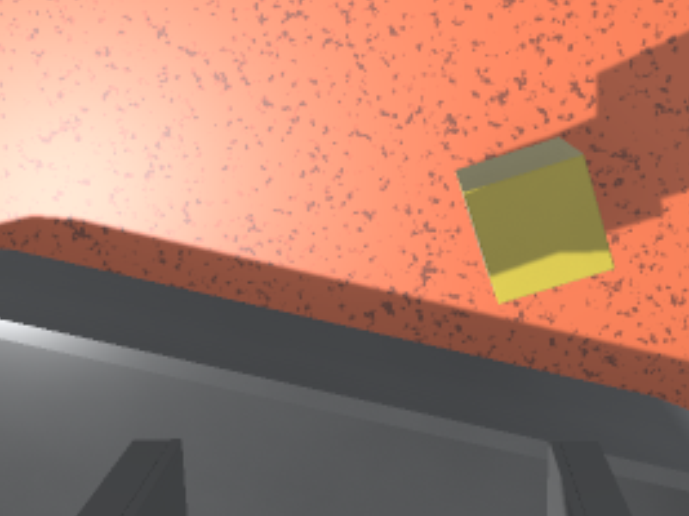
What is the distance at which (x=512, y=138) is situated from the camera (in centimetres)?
23.0

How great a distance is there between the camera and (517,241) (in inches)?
8.09

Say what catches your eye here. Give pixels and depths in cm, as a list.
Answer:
- cube (535, 218): 20.3 cm
- tray (282, 506): 27.0 cm

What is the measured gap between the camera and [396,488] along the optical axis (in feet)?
0.871

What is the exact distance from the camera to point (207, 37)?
0.749ft
